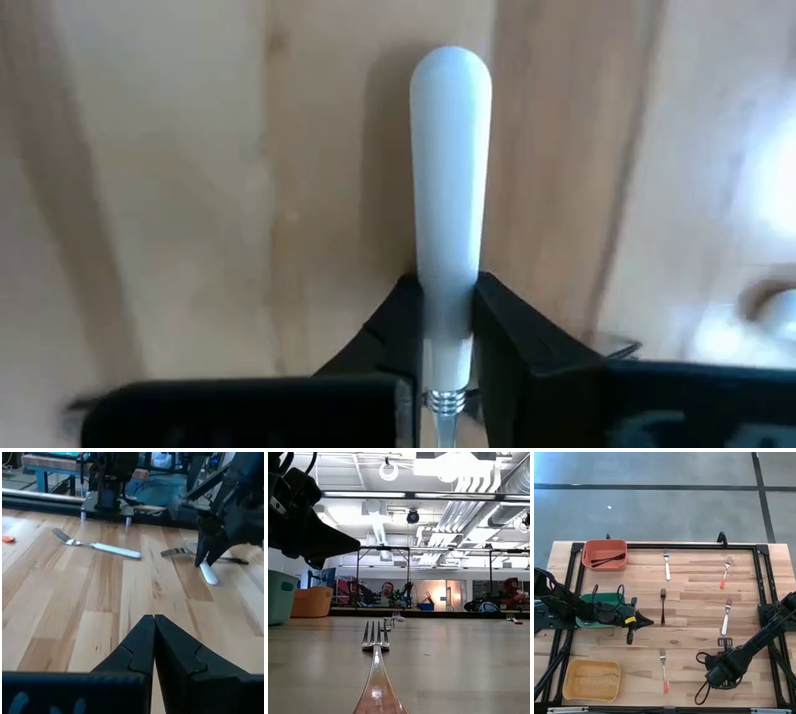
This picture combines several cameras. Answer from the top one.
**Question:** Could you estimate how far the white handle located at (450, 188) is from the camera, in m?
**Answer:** 0.086

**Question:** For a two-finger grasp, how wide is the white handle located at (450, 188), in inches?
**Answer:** 0.6

